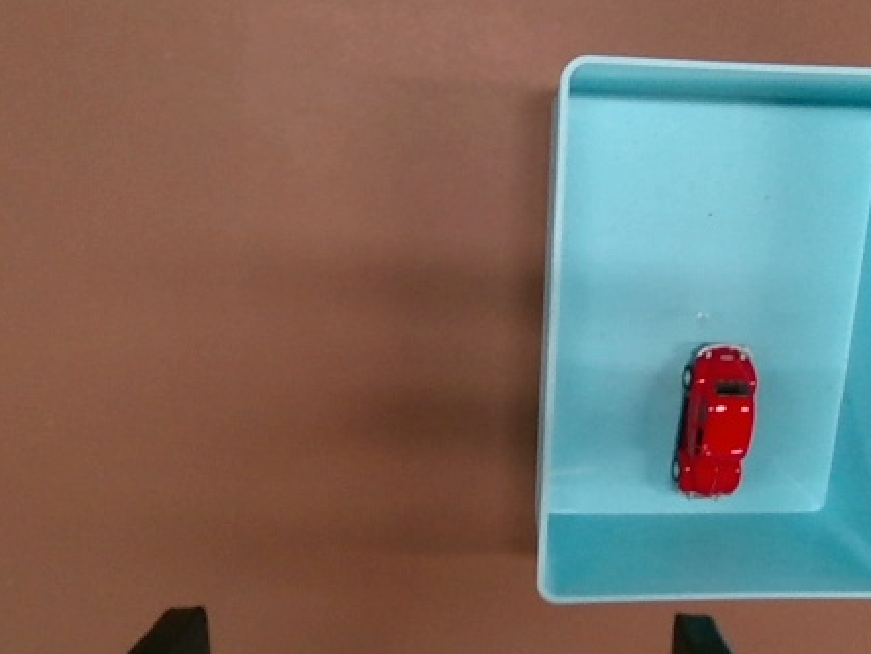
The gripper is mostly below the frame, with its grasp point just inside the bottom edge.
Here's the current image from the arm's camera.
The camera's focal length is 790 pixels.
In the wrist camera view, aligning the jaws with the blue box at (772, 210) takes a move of 198 mm to the right and 108 mm up.
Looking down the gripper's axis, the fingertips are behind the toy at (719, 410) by 362 mm.
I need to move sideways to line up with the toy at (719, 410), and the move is 161 mm to the right.
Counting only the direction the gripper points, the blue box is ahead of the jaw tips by 379 mm.
